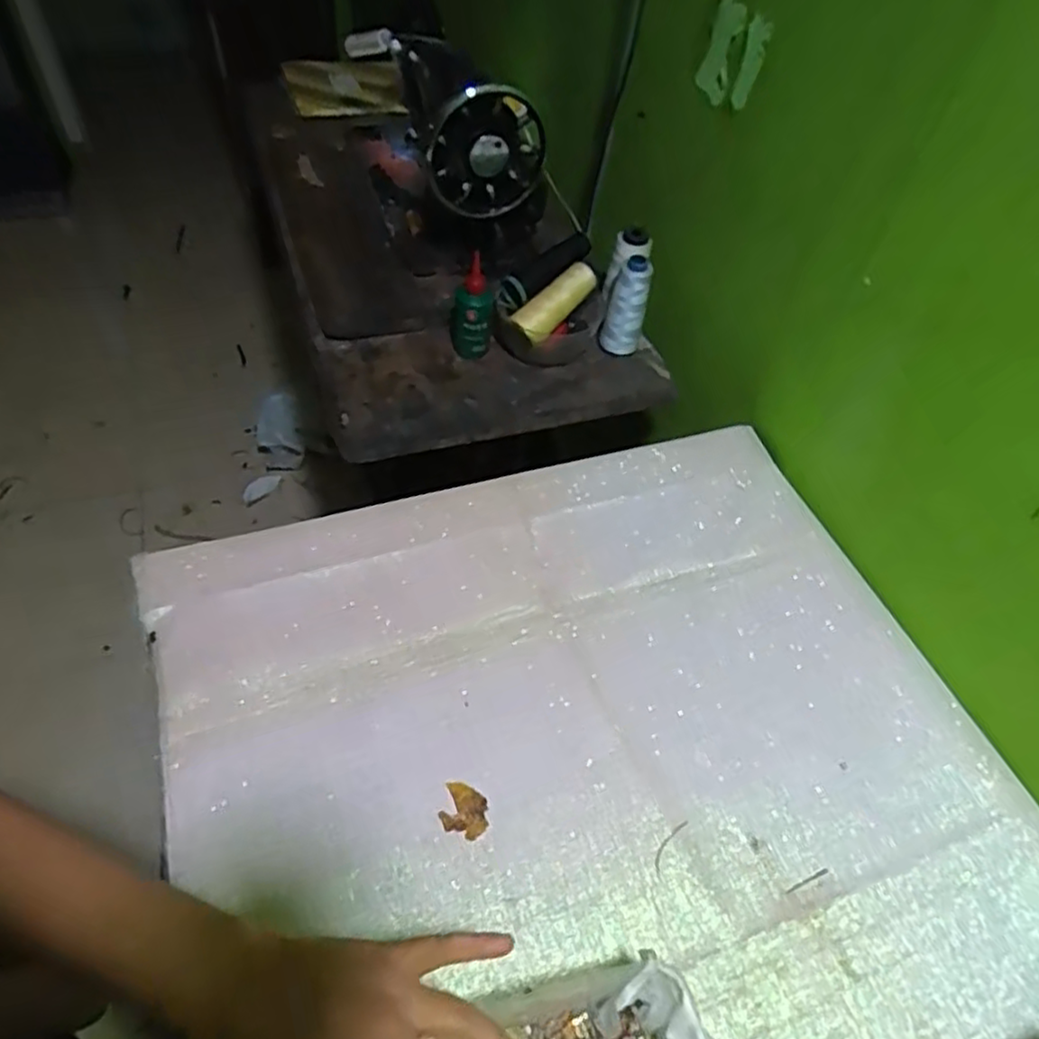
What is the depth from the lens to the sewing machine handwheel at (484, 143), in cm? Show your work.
Opposite edges: (484, 83), (484, 220)
True size parallel to the image plane ≈ 14.7 cm
Apparent size = 220 − 83 = 137 px
Focal length ≈ 710 px
Distance = focal length × true size ÷ apparent size = 710 × 14.7 ÷ 137 = 76.2 cm
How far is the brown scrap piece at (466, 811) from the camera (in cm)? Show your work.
Opposite edges: (465, 783), (465, 839)
True size parallel to the image plane ≈ 4.0 cm
Apparent size = 839 − 783 = 56 px
Distance = focal length × true size ÷ apparent size = 710 × 4.0 ÷ 56 = 50.7 cm
